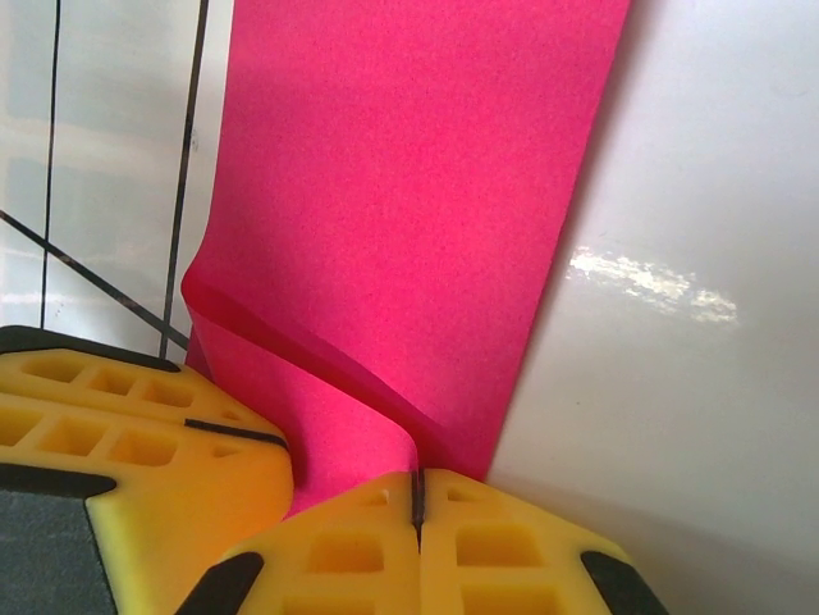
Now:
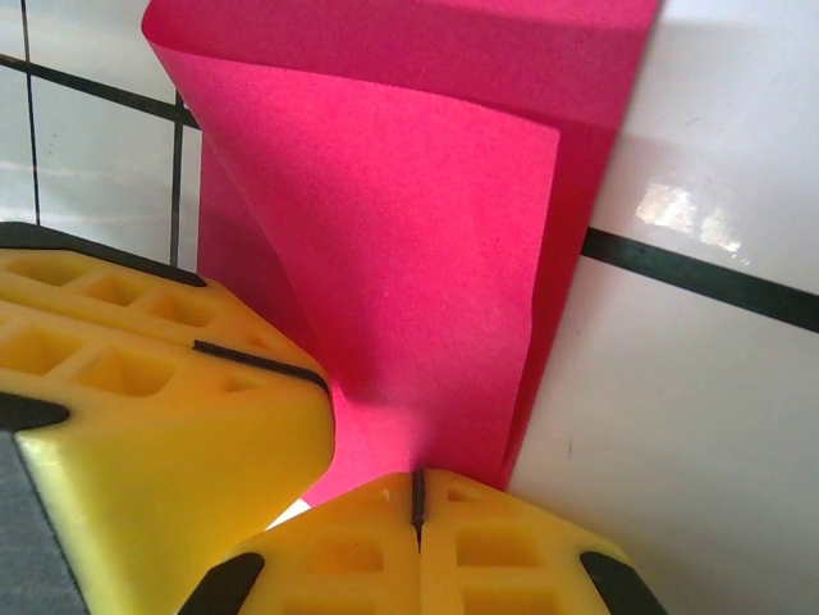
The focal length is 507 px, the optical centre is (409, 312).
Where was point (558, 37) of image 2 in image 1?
[424, 386]
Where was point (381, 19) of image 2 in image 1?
[312, 330]
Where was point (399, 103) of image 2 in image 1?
[321, 397]
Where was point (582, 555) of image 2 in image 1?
on the gripper
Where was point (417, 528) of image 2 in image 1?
on the gripper
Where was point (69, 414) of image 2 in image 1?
on the gripper
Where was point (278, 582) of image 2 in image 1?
on the gripper
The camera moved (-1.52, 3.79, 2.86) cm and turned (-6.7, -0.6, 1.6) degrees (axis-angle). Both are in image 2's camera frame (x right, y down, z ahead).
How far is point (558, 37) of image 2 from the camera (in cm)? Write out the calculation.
Same point in image 1: (424, 386)
Lens distortion: small
Corrected for the turn = (424, 386) rotated by (6.7, 0.6, -1.6) degrees = (430, 326)
Shift in y = 326 - 37 = 289 px
Pixels from centre = 326 - 312 = 14 px
Depth = (focal length * move down - pixels from centre * move ahead) / shift = (507 * 3.79 - 14 * 2.86) / 289 = (1921.53 - 40.04) / 289 = 1881.49 / 289 = 6.5 cm
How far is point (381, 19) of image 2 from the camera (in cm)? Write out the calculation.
Same point in image 1: (312, 330)
Lens distortion: small
Corrected for the turn = (312, 330) rotated by (6.7, 0.6, -1.6) degrees = (317, 273)
Shift in y = 273 - 19 = 254 px
Pixels from centre = 273 - 312 = -39 px
Depth = (focal length * move down - pixels from centre * move ahead) / shift = (507 * 3.79 - (-39) * 2.86) / 254 = (1921.53 - (-111.54)) / 254 = 2033.07 / 254 = 8.0 cm
